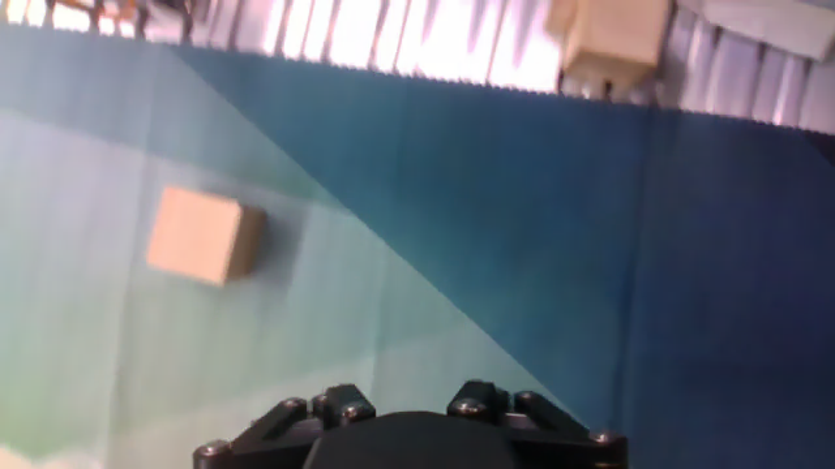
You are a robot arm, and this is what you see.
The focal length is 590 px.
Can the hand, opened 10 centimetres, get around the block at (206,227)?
yep
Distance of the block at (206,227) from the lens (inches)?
I'd say 17.5 inches.
